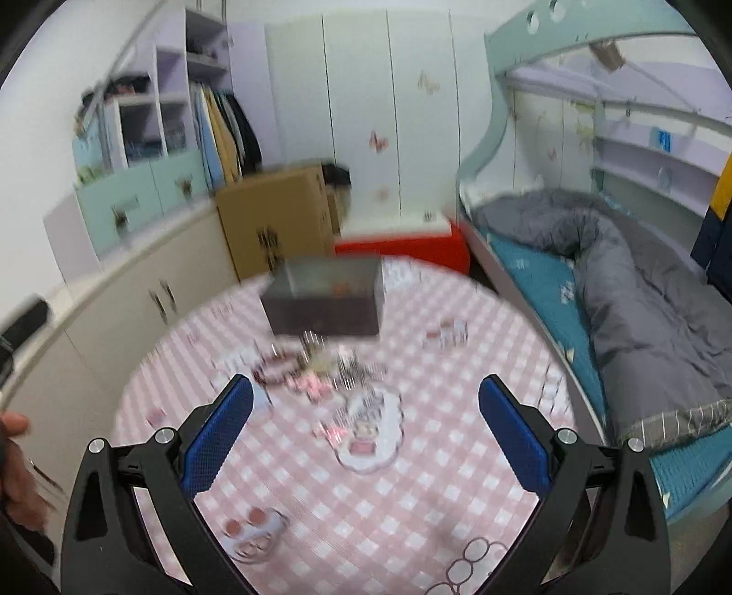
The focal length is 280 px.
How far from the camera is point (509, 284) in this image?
1019 mm

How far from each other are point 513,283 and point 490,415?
40.60 inches

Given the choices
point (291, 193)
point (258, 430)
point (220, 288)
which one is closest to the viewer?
point (258, 430)

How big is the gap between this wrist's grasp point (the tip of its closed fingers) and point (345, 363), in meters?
0.19

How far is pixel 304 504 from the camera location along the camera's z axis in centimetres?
17.9

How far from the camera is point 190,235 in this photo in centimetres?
95.6

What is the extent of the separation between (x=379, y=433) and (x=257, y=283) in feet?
1.23

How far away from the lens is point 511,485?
0.17 metres

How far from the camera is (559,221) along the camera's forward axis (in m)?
0.98

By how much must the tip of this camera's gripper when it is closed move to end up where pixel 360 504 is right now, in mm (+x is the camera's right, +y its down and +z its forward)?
(-5, 124, 49)

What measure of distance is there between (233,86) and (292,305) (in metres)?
1.78

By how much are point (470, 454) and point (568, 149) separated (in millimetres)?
2161

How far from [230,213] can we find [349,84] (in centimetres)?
107.3

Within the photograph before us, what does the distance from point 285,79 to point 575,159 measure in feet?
6.71

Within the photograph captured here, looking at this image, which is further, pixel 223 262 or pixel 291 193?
pixel 223 262

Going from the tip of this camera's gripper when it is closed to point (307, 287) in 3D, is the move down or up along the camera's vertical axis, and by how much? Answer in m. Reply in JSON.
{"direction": "up", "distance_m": 0.052}

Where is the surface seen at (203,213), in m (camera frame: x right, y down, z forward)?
(-0.696, -0.366, 1.037)

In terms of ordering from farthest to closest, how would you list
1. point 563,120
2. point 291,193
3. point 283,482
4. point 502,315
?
point 563,120 > point 291,193 > point 502,315 > point 283,482

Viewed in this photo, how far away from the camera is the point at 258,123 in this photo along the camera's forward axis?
4.636ft

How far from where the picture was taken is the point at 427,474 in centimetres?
19.4

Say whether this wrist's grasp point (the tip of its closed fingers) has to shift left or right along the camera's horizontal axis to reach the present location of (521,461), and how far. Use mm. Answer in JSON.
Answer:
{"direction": "right", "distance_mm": 47}

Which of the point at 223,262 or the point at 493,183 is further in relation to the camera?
the point at 493,183

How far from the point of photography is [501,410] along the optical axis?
0.09 m

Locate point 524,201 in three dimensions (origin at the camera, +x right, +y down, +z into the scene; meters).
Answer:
(0.894, -0.544, 1.340)

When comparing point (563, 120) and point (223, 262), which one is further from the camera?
point (563, 120)

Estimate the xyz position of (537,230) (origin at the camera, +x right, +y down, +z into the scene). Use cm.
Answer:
(78.4, -30.8, 109.1)

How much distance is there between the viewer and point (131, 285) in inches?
25.65
